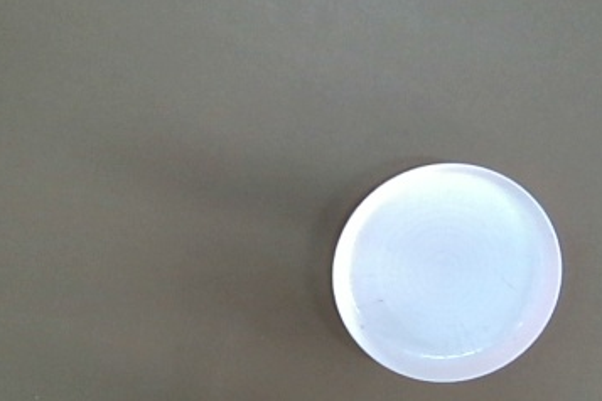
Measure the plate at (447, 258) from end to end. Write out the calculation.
Actual size ≈ 18.6 cm
Opposite edges: (333, 272), (560, 272)
Size in pixels = 560 − 333 = 227 px
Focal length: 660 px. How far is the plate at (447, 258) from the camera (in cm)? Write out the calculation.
Depth = focal length × actual size ÷ size in pixels = 660 × 18.6 ÷ 227 = 54.1 cm
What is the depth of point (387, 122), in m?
0.523
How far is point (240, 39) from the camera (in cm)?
51.3
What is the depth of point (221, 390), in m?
0.573
